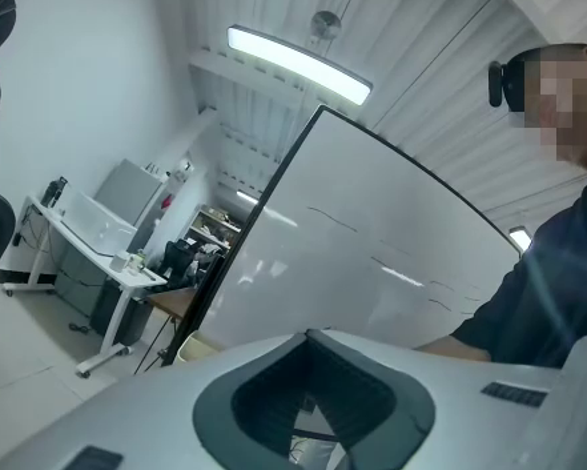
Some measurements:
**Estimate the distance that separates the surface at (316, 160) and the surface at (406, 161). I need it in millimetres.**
Straight line: 344 millimetres.

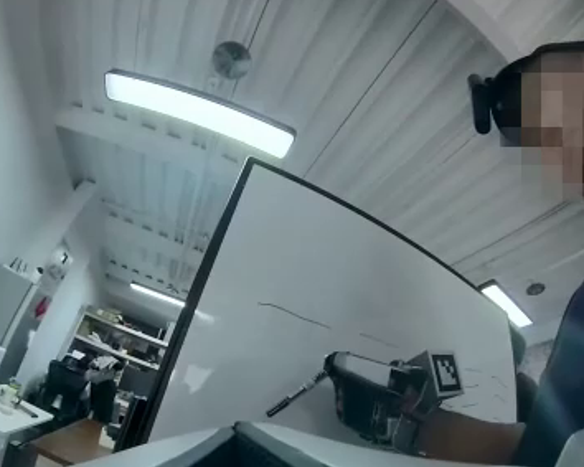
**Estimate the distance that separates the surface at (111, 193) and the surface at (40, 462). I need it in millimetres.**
Straight line: 2699 millimetres.

